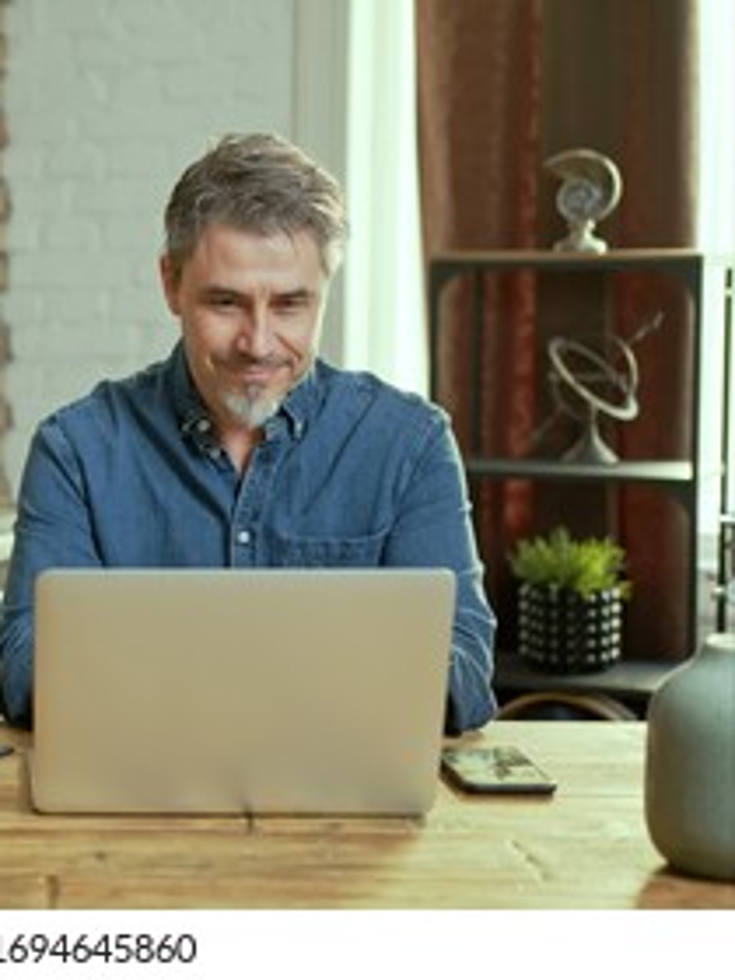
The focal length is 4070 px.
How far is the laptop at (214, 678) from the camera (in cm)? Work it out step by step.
Opposite edges: (33, 689), (446, 694)
Actual size ≈ 28.3 cm
Size in the image = sqrt((446 - 33)^2 + (694 - 689)^2) = 413 px
Depth = focal length * actual size / size in the image = 4070 * 28.3 / 413 = 278.9 cm
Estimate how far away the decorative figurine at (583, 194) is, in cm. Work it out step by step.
Opposite edges: (582, 147), (582, 253)
Actual size ≈ 13.3 cm
Size in the image = 253 - 147 = 106 px
Depth = focal length * actual size / size in the image = 4070 * 13.3 / 106 = 510.7 cm
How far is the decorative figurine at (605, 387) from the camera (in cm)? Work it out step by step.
Opposite edges: (654, 312), (617, 463)
Actual size ≈ 20.3 cm
Size in the image = sqrt((654 - 617)^2 + (463 - 312)^2) = 155 px
Depth = focal length * actual size / size in the image = 4070 * 20.3 / 155 = 533.0 cm
